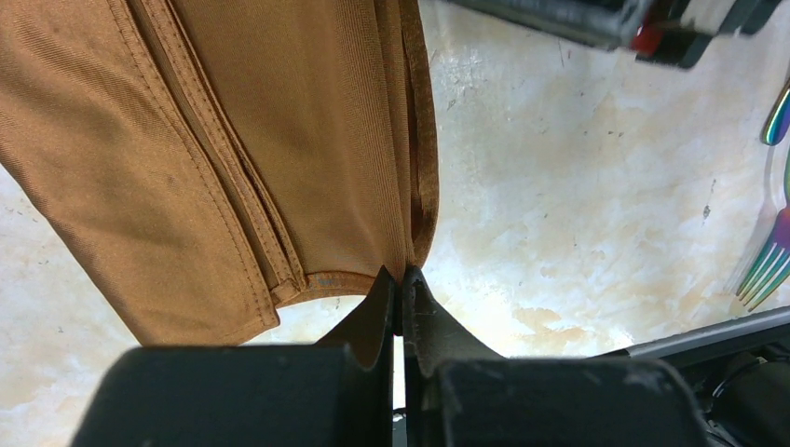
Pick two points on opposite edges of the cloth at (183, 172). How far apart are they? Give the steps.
Actual size ≈ 16.6 cm
Edges: (9, 172), (436, 172)
Size in the image = 436 - 9 = 427 px
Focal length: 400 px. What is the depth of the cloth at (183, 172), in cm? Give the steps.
Distance from the camera = focal length × actual size / size in the image = 400 × 16.6 / 427 = 15.6 cm
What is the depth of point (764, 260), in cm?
23.3
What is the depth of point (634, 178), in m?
0.20
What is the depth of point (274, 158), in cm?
16.7
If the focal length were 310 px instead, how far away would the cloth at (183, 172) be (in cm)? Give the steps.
Distance from the camera = focal length × actual size / size in the image = 310 × 16.6 / 427 = 12.1 cm
